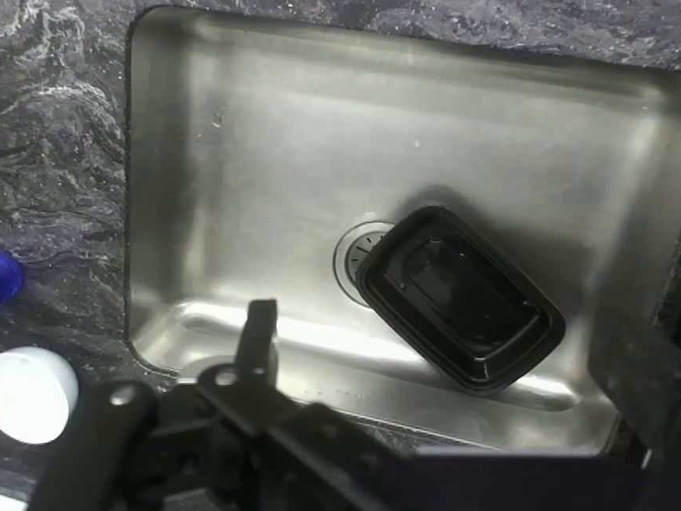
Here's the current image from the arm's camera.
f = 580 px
does the black plastic tub @ 462,300 sit further than 400 mm away from the lens
(A) No
(B) Yes
(B) Yes
How much farther from the viewer is the point at 327,337 than the point at 50,255?
(A) 124 mm
(B) 72 mm
(C) 42 mm
(D) 25 mm
(A) 124 mm
Determine the distance from the point at 84,201 to the silver steel sink @ 301,162.
(A) 414 mm
(B) 246 mm
(C) 697 mm
(B) 246 mm
